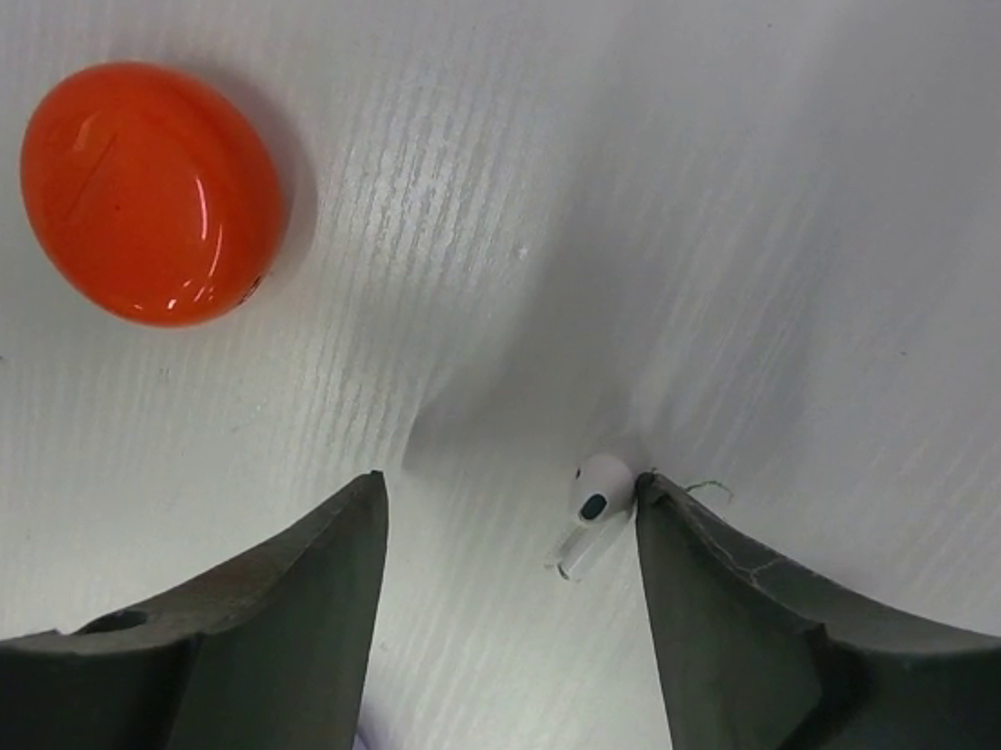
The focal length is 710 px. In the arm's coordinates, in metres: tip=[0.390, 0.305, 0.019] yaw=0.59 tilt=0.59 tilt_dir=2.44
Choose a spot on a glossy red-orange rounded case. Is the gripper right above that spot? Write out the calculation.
Glossy red-orange rounded case: at (153, 191)
Going straight down, the gripper lands at: (516, 475)
Gap right in the picture ≈ -0.062 m
Gap up in the picture ≈ 0.060 m
Picture right, in the arm's axes = (cos(yaw), sin(yaw)) = (cos(0.59), sin(0.59)) = (0.831, 0.556)
Picture up, in the arm's axes = (-sin(yaw), cos(yaw)) = (-0.556, 0.831)
Move = gap right × picture right + gap up × picture up = -0.062 × (0.831, 0.556) + 0.060 × (-0.556, 0.831) = (-0.085, 0.015) m
Target = tip + move = (0.390, 0.305) + (-0.085, 0.015) = (0.305, 0.320) m
Distance to move = √((-0.085)² + 0.015²) = 0.086 m
Lined up (within 0.02 m)? 0.086 ≥ 0.02, so no
